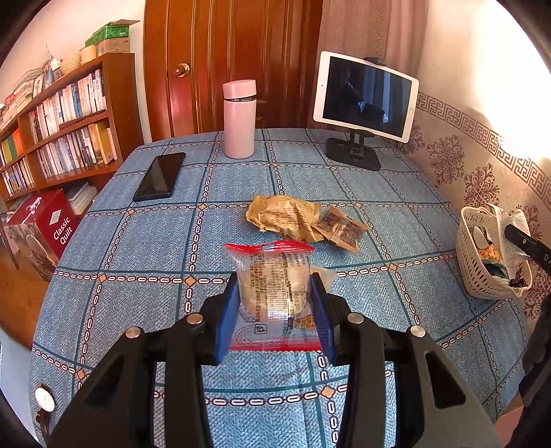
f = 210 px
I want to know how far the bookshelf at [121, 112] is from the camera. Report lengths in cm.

The camera is 62.4 centimeters from the bookshelf at [121, 112].

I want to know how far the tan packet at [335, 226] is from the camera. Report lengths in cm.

The camera is 25.9 centimeters from the tan packet at [335, 226].

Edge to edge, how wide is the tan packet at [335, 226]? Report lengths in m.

Close to 0.058 meters.

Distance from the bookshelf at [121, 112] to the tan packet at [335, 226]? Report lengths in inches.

They're about 36.8 inches apart.

